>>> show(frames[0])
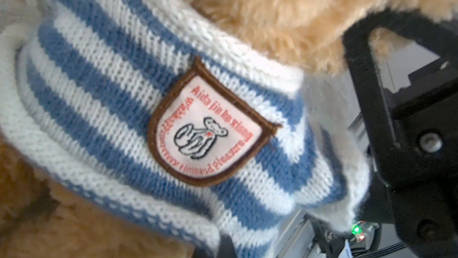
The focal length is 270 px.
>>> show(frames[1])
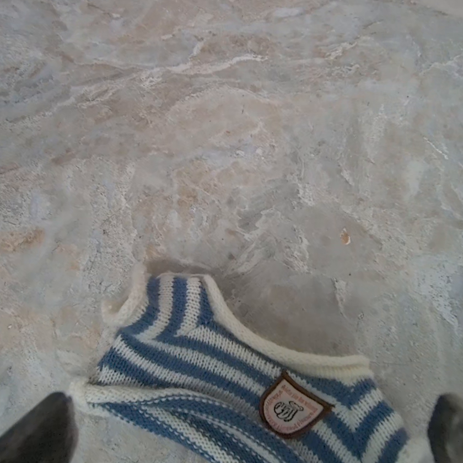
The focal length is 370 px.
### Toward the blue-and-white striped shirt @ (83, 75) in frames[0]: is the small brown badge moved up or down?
up

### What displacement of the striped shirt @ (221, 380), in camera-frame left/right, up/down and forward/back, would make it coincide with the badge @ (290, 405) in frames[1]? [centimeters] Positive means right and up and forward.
(+4.0, -1.0, -0.8)

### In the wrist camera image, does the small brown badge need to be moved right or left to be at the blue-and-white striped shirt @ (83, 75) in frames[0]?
left

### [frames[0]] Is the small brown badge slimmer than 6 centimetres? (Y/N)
Y.

